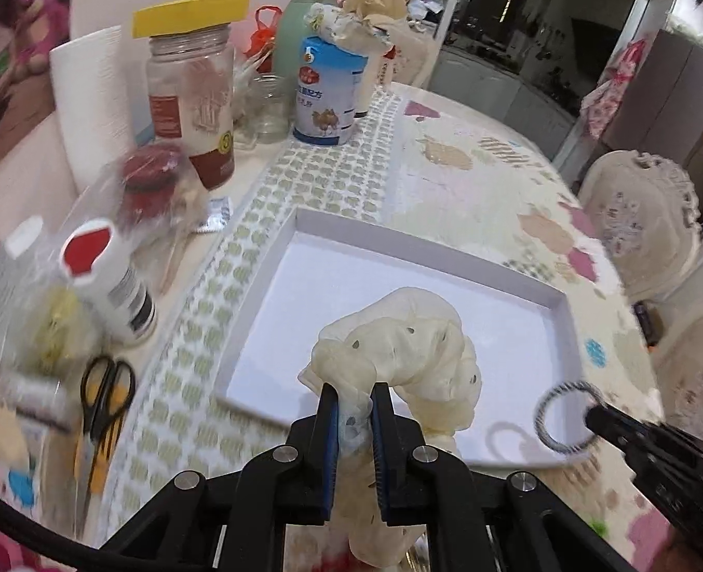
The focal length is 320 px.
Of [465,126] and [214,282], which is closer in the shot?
[214,282]

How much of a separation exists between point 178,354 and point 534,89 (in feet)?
10.87

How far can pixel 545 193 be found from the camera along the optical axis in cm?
56.0

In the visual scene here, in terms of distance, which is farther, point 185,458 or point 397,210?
point 397,210

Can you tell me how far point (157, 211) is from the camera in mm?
274

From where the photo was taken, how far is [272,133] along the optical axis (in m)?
0.47

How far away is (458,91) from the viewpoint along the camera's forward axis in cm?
267.8

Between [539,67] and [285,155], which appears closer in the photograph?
[285,155]

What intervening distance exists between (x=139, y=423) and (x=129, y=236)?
0.18 metres

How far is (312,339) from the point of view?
272mm

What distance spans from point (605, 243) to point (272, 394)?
1.00 metres

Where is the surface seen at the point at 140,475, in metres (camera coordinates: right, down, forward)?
(-0.161, 0.138, 0.170)

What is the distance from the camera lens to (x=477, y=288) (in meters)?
0.35

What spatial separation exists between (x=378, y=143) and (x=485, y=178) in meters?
0.20

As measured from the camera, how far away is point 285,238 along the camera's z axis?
31.9 centimetres

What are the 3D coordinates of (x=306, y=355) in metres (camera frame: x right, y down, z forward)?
(-0.038, 0.058, 0.262)

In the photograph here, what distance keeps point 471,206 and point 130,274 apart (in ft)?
1.45

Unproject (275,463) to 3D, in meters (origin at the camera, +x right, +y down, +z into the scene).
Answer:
(-0.019, 0.043, 0.068)

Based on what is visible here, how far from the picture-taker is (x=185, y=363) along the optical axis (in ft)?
0.78

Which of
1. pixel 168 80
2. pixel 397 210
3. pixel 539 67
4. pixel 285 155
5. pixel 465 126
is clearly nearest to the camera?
pixel 168 80

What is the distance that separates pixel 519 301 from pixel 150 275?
16.18 inches

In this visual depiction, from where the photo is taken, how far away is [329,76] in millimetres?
387

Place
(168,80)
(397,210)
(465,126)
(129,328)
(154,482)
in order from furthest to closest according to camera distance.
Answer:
1. (465,126)
2. (397,210)
3. (168,80)
4. (129,328)
5. (154,482)
